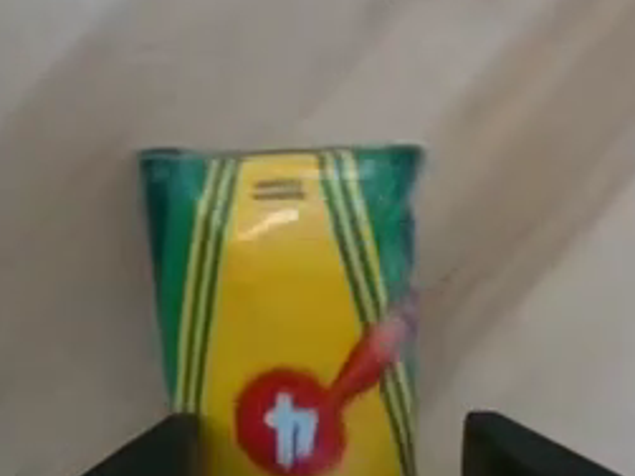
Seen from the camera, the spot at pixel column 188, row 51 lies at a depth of 11.1 centimetres.
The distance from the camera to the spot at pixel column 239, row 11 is 11.3 centimetres.
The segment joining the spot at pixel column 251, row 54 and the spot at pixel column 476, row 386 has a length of 6.6 centimetres.
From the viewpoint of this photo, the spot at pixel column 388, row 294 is 10.2 centimetres away.
